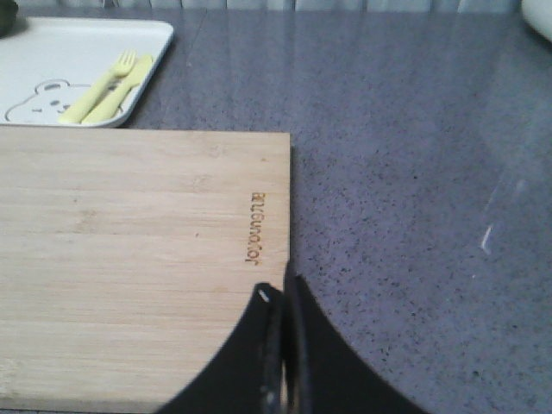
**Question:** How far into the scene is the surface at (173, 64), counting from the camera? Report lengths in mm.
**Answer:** 537

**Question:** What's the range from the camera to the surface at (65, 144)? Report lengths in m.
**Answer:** 0.369

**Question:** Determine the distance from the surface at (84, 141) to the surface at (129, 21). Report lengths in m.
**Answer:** 0.310

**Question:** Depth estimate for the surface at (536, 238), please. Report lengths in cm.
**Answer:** 31.3

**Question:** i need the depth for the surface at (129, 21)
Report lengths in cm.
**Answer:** 60.8

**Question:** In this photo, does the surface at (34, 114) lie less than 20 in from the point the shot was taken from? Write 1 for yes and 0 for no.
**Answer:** 1

